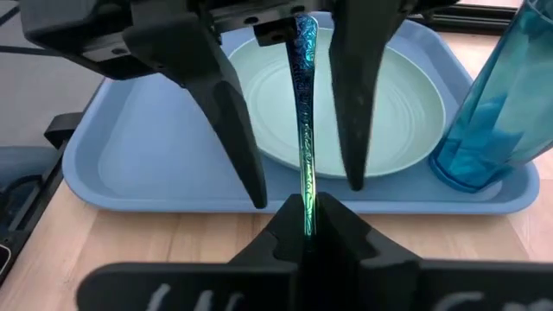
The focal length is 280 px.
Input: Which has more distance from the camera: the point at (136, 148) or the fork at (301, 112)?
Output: point at (136, 148)
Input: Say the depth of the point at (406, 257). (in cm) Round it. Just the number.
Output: 6
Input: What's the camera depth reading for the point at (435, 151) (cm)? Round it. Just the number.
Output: 28
